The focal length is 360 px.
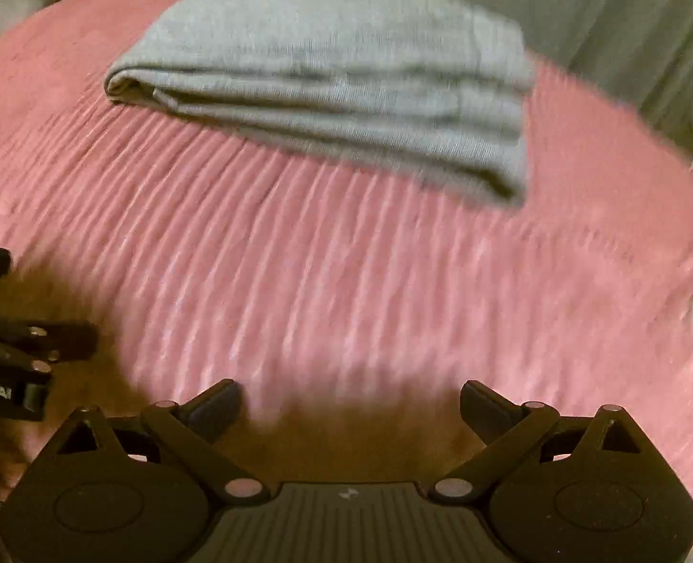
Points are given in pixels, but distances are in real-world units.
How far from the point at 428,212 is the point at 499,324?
0.079 meters

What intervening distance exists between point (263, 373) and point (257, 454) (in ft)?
0.126

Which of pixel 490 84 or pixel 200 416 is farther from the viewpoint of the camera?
pixel 490 84

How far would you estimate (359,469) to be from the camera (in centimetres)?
14.7

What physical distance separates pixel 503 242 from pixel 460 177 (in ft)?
0.170

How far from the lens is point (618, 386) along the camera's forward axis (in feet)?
0.619

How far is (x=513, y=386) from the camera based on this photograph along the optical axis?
0.176 m

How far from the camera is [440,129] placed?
214 millimetres

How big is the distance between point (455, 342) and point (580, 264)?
13.9 centimetres

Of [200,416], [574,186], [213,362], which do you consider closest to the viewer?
[200,416]

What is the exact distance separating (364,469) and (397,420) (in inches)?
1.11

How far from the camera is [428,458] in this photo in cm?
15.3

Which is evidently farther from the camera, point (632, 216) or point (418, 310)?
point (632, 216)

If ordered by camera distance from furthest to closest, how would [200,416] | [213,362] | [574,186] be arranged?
[574,186] → [213,362] → [200,416]

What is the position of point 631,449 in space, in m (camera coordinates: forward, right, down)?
(0.059, 0.070, 0.040)

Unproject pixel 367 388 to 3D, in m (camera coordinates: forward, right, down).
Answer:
(0.164, 0.010, 0.051)

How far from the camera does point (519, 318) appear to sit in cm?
19.7

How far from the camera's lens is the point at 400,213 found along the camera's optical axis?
0.681 feet

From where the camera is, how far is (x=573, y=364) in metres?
0.190

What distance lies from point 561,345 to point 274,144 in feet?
0.742

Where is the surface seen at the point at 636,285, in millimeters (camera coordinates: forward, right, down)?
(240, 259, -2)

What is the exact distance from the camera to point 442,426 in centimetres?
16.1

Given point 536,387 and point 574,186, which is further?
point 574,186
